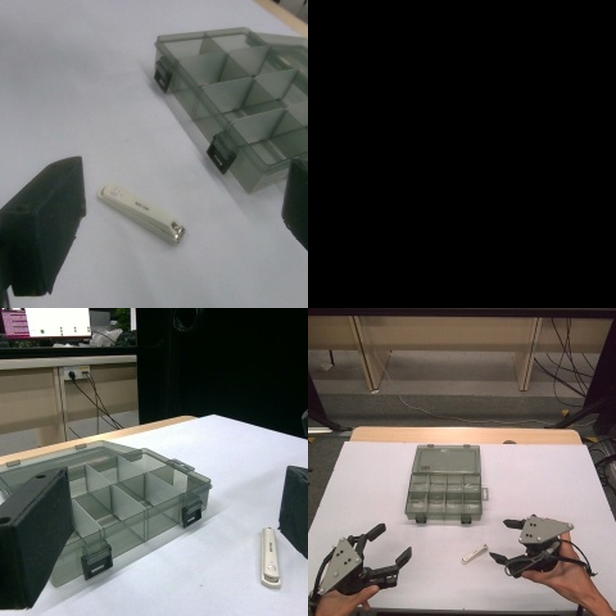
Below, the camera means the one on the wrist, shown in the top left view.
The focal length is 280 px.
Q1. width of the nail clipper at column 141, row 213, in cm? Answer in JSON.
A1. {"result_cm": 1.5}

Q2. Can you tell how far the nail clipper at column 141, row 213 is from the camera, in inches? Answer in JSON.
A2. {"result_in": 7.8}

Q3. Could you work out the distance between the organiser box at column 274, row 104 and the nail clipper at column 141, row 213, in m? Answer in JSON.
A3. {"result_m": 0.163}

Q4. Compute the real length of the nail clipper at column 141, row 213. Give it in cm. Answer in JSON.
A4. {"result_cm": 6.9}

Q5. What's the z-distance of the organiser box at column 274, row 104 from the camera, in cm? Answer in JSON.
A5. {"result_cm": 26.1}

